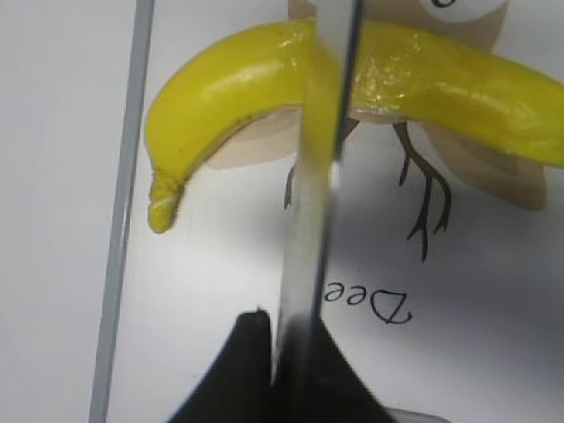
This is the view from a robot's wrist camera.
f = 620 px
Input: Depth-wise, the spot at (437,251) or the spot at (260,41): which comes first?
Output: The spot at (260,41)
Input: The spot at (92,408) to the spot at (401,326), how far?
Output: 144 mm
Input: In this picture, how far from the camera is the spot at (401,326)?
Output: 263 mm
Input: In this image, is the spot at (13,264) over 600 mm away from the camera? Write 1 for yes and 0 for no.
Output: 0
